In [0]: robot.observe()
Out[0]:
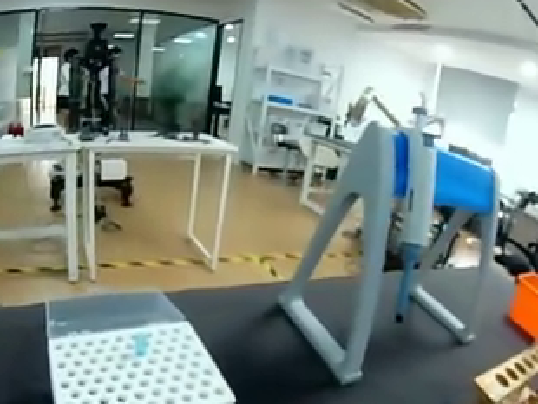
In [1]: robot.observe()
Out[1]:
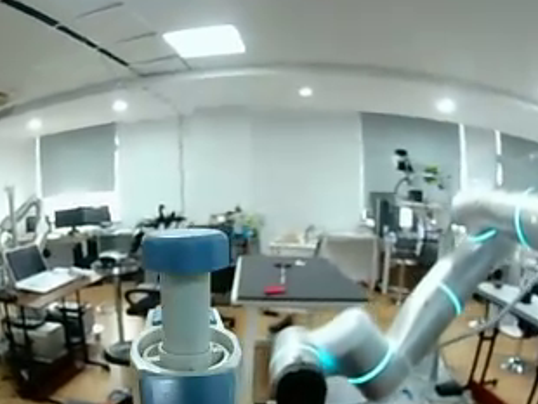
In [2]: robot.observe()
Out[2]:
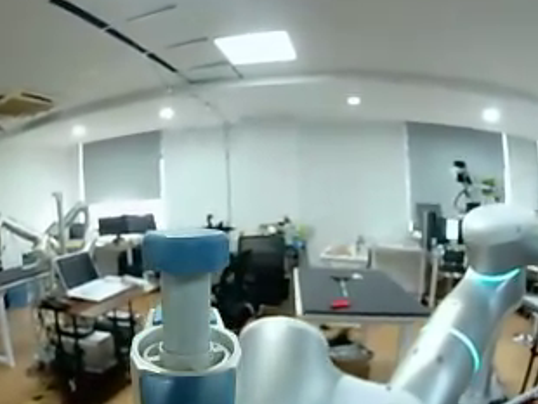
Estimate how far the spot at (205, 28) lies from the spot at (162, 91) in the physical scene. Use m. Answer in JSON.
{"estimate_m": 1.45}
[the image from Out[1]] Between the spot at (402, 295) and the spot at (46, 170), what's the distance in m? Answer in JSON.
{"estimate_m": 5.81}
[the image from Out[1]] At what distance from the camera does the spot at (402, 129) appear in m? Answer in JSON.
{"estimate_m": 5.23}
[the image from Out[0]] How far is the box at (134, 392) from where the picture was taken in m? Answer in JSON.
{"estimate_m": 0.22}
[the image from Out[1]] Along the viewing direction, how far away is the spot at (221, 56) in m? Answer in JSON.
{"estimate_m": 3.42}
